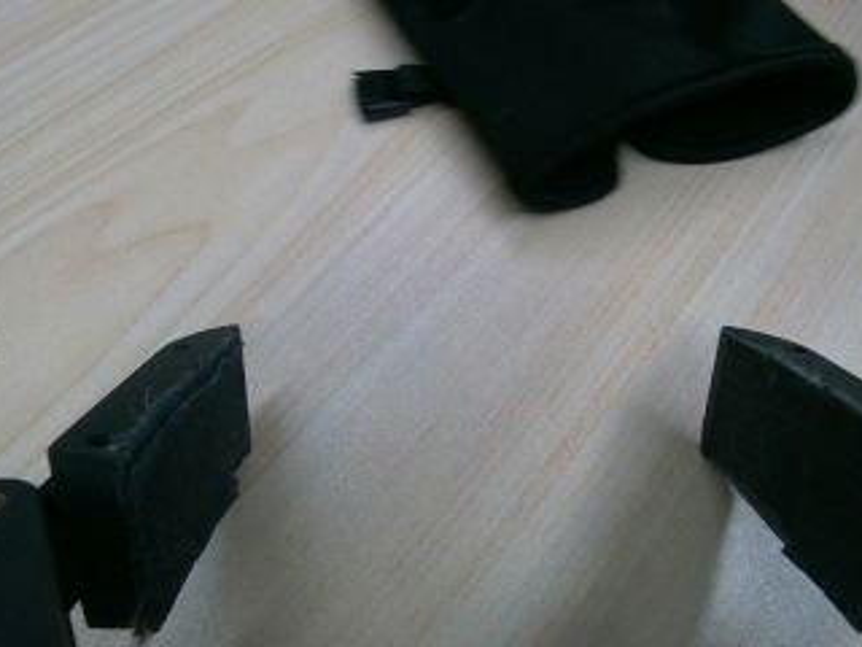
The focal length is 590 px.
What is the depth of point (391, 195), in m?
0.131
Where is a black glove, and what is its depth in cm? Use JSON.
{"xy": [701, 79], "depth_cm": 11.6}
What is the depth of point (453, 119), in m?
0.142
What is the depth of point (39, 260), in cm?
12.3
